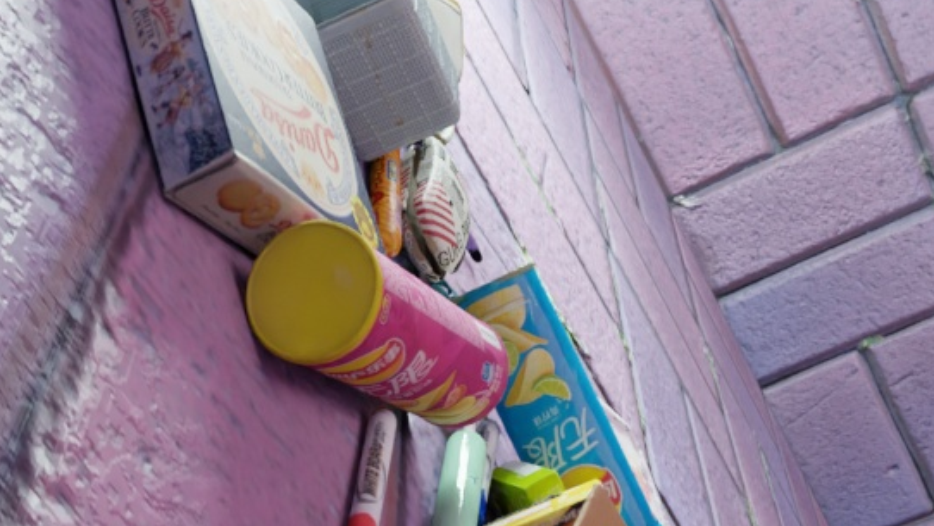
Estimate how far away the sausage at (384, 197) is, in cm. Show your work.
Edge pixels: (391, 150), (388, 256)
Physical size across the line of sight: about 7.1 cm
Size in the image = sqrt((391 - 388)^2 + (256 - 150)^2) = 106 px
Focal length: about 1580 px
Distance from the camera = focal length * physical size / size in the image = 1580 * 7.1 / 106 = 105.8 cm
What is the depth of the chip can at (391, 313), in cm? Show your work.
Edge pixels: (252, 266), (509, 378)
Physical size across the line of sight: about 15.1 cm
Size in the image = sqrt((509 - 252)^2 + (378 - 266)^2) = 280 px
Distance from the camera = focal length * physical size / size in the image = 1580 * 15.1 / 280 = 85.2 cm
